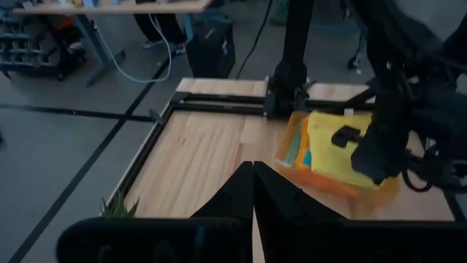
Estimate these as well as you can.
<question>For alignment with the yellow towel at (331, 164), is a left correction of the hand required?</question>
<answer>no</answer>
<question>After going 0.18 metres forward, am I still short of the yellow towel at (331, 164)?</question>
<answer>yes</answer>
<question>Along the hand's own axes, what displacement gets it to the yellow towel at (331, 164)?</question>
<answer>right by 0.192 metres / down by 0.175 metres / forward by 0.350 metres</answer>
